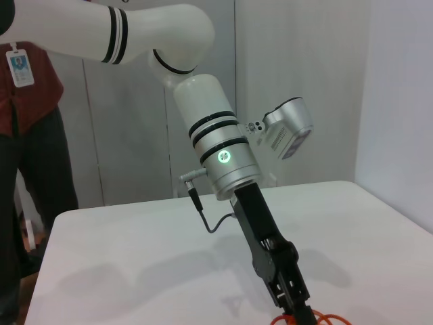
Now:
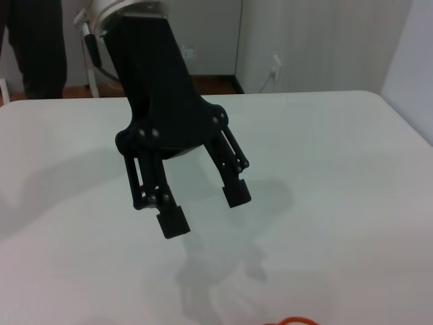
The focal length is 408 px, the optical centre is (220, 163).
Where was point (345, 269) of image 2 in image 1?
[337, 298]
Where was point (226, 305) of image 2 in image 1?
out of view
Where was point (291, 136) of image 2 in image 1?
[285, 215]
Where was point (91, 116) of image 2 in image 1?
[126, 214]
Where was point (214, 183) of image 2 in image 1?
[227, 250]
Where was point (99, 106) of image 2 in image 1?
[132, 207]
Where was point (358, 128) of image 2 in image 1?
[339, 206]
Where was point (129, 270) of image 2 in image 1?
[168, 309]
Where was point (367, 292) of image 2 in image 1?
[356, 312]
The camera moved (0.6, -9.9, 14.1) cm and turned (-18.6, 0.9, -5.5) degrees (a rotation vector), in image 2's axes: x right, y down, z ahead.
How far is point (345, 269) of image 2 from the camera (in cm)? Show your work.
Same point in image 1: (337, 298)
Lens distortion: small
Corrected for the turn = (337, 298) rotated by (18.6, -0.9, 5.5) degrees = (317, 170)
Disparity in y = 170 - 269 = -99 px
Pixels from centre = 170 - 163 = 7 px
Depth = (focal length * move down - pixels from centre * move ahead) / disparity = (408 * (-9.9) - 7 * 14.1) / (-99) = (-4039.2 - 98.7) / (-99) = -4137.9 / (-99) = 41.8 cm
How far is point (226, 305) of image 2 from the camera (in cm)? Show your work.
Same point in image 1: out of view, so can't triangulate
Estimated depth: about 36.8 cm
